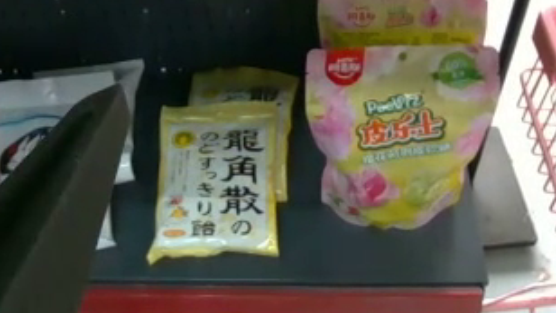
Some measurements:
How far is it from point <96, 310> over to point <412, 98>? Answer in centimetres. Format: JSON
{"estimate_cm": 38.0}
Camera-to-point <376, 163> range? Answer in centimetres. Format: JSON
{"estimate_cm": 57.9}
From where the camera stands, is point <529, 210> or point <44, 104> closer? Format: JSON
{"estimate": "point <44, 104>"}
For the log: distance between point <421, 254> and point <44, 104>? Answer in centimetres. Format: JSON
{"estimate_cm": 44.0}
From this vantage point, how far off is point <96, 310>? Answer in centimetres. Format: JSON
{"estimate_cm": 62.2}
Can you tell me whether point <421, 254> or point <412, 98> is closer to the camera? Format: JSON
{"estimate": "point <412, 98>"}
What depth does the camera see point <159, 257> at? Answer in centimetres. Format: JSON
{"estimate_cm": 62.0}
